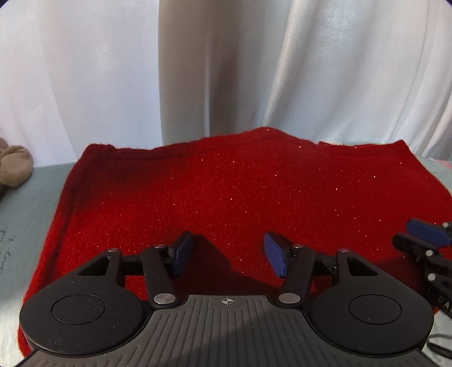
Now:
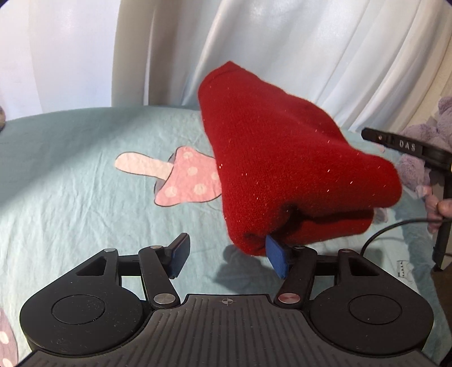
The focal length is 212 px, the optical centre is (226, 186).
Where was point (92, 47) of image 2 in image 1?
[127, 78]
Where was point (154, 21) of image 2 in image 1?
[207, 39]
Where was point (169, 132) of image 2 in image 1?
hidden
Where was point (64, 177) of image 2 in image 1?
hidden
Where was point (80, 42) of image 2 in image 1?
[110, 73]
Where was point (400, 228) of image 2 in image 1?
out of view
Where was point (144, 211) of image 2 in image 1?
hidden
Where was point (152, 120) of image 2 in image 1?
hidden
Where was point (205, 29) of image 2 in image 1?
[273, 48]
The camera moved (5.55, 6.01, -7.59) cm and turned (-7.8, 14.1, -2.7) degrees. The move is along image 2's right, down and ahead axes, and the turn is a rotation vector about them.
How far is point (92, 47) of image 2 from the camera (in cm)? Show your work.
Match in image 1: (127, 78)
Lens distortion: too large to triangulate
Estimated depth ≈ 25.6 cm
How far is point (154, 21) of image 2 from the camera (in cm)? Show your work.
Match in image 1: (207, 39)
Lens distortion: too large to triangulate
Estimated depth ≈ 25.4 cm
